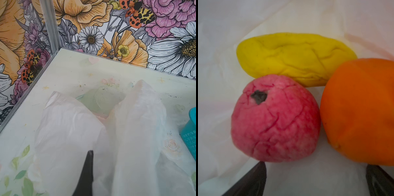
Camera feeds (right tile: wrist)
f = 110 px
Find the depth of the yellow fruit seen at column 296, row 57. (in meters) about 0.108 meters
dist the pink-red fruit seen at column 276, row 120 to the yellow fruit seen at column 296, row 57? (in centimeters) about 6.1 centimeters
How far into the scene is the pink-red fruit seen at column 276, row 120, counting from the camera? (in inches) about 2.9 inches
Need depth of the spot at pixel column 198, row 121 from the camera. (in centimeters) about 17.2 centimeters
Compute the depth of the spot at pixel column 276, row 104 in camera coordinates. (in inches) about 3.0 inches
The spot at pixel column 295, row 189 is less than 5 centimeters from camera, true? no
